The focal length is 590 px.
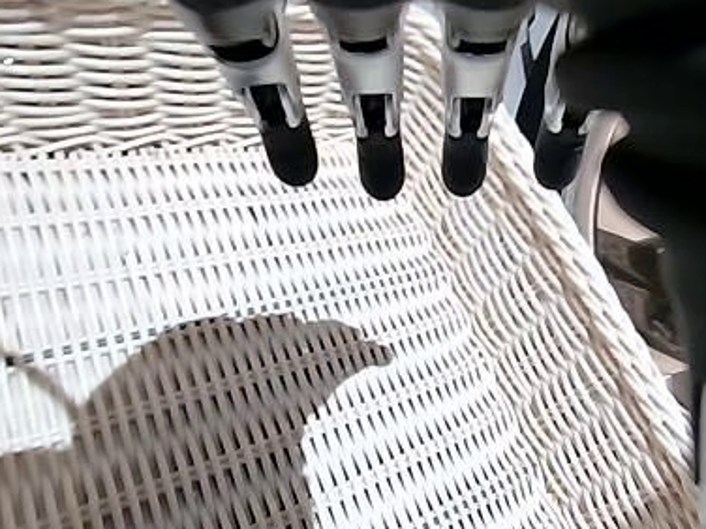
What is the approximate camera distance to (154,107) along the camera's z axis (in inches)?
10.03

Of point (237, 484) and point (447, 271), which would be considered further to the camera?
point (447, 271)

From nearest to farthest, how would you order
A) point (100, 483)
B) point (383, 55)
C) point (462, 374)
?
1. point (383, 55)
2. point (100, 483)
3. point (462, 374)

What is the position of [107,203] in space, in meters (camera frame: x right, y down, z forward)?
(-0.096, -0.023, 0.244)

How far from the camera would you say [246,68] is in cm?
12.8

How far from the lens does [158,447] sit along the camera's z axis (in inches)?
7.88

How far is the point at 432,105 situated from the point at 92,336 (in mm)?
197

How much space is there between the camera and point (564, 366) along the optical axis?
0.823 ft

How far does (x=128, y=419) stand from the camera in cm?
20.0

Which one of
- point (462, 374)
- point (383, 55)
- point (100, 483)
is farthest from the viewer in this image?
point (462, 374)

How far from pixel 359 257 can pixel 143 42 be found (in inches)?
4.77

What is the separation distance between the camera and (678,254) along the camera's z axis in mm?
60

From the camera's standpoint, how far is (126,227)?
0.794 ft

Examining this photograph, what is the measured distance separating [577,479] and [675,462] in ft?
0.14

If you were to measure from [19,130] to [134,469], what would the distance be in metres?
0.13

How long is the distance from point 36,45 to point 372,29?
0.15m

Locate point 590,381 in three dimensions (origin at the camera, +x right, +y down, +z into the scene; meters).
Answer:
(0.102, 0.050, 0.243)

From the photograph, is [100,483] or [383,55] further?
[100,483]

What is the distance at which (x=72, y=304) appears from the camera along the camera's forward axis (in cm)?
21.6

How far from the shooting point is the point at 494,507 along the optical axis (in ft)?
0.77

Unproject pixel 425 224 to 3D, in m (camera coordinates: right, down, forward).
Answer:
(0.037, -0.020, 0.306)

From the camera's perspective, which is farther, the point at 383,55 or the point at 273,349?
the point at 273,349

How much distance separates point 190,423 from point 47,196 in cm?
10.2
